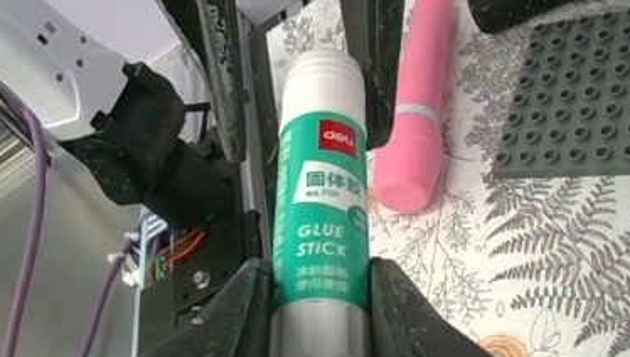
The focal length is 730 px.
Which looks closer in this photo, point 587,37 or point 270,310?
point 270,310

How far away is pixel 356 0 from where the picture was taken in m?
0.19

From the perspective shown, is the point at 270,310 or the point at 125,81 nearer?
the point at 270,310

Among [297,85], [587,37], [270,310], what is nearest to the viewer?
[270,310]

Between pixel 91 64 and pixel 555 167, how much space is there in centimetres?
31.6

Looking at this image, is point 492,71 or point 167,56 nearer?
point 492,71

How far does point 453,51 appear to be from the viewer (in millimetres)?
572

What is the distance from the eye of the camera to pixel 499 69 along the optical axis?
20.86 inches

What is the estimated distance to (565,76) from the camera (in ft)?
1.55

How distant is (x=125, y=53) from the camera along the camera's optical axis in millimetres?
880

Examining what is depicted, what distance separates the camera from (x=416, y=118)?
1.627ft

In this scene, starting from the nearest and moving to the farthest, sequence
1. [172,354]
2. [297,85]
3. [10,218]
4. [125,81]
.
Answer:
[172,354] → [297,85] → [125,81] → [10,218]

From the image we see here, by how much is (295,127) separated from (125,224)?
585 millimetres

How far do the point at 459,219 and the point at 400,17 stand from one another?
0.31 m

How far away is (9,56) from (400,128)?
0.847 feet

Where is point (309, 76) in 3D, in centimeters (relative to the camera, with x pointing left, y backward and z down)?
(0.1, -16.7, -2.3)

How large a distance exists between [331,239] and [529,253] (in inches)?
12.40

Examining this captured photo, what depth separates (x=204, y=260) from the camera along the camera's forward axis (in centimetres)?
58.7

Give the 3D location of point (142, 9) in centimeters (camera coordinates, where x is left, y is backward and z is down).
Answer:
(19.9, -84.3, -19.5)

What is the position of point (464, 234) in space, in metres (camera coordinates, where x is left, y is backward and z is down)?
(-0.094, -0.461, 0.036)

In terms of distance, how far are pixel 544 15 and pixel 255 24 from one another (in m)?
0.41

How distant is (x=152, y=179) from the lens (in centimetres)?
55.4

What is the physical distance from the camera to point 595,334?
37.3 cm
